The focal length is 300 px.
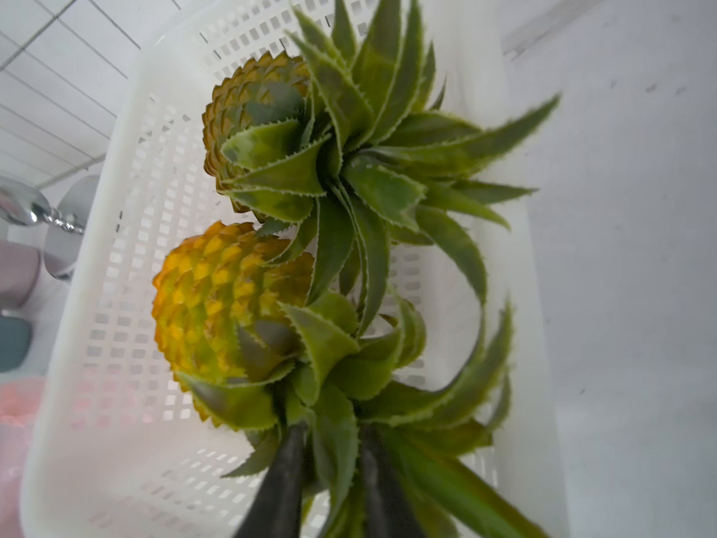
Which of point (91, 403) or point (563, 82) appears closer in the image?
point (91, 403)

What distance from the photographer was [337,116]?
0.313ft

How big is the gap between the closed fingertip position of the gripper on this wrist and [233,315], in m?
0.061

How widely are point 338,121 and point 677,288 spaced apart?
0.187 meters

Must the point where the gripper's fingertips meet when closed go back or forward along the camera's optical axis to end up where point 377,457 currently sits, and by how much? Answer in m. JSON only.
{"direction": "back", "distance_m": 0.018}

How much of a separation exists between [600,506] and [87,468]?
285 mm

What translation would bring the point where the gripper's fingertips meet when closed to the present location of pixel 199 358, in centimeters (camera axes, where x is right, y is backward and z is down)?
(-6.2, -3.3, -1.3)

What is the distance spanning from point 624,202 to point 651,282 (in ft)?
0.144

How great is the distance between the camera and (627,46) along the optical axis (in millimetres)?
207

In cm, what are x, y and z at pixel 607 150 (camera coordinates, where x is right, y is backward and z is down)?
(14.7, -19.6, -6.6)

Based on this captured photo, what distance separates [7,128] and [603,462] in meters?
0.766

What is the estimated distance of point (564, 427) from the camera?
167 millimetres

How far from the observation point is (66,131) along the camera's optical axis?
42.3 cm

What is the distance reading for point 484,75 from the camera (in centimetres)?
12.8

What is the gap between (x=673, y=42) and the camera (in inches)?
7.80

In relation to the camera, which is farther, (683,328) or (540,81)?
(540,81)

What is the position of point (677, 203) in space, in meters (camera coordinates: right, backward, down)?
(0.167, -0.176, -0.032)

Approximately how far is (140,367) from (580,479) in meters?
0.281

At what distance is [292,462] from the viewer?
0.241 feet

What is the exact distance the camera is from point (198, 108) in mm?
297

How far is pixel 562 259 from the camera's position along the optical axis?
189mm

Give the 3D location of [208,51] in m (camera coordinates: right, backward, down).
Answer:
(-0.139, -0.264, -0.187)

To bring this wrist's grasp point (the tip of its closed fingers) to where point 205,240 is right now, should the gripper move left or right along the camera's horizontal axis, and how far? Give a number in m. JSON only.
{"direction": "left", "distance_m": 0.076}

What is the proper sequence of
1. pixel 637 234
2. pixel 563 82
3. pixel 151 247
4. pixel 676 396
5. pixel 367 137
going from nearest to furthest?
1. pixel 367 137
2. pixel 676 396
3. pixel 637 234
4. pixel 563 82
5. pixel 151 247

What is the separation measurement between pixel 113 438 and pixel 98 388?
0.033 metres

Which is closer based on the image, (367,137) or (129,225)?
(367,137)

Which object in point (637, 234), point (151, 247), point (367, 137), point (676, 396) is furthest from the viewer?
point (151, 247)
